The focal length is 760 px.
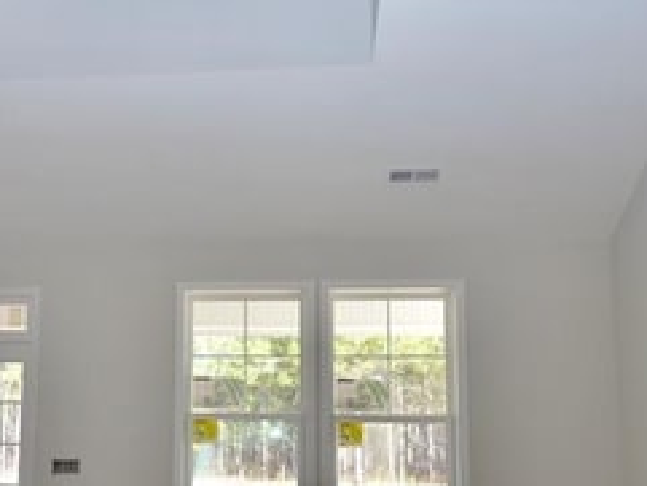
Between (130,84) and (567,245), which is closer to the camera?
(130,84)

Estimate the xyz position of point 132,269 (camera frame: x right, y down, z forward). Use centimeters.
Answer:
(-140, 20, 545)

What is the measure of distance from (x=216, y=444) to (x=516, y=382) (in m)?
2.09

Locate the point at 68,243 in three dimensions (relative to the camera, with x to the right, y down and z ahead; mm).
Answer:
(-1891, 1, 5456)

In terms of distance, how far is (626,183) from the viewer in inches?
206

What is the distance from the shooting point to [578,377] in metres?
5.39

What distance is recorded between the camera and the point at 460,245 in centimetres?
560

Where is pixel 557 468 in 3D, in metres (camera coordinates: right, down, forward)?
(1.51, 1.52, 5.23)

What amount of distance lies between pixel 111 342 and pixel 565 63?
3311mm

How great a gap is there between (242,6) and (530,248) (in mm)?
2572

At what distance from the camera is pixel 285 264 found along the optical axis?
18.2ft

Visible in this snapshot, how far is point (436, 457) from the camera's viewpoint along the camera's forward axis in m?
5.28

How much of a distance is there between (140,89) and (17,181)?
119 cm

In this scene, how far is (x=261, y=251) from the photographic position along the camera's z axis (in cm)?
557

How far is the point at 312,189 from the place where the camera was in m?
5.18

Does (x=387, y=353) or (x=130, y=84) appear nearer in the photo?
(x=130, y=84)

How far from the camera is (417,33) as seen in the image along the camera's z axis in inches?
170

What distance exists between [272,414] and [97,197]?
1936mm

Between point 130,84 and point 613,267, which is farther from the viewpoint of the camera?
point 613,267

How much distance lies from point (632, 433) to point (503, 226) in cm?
156

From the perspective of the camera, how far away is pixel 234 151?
16.0ft
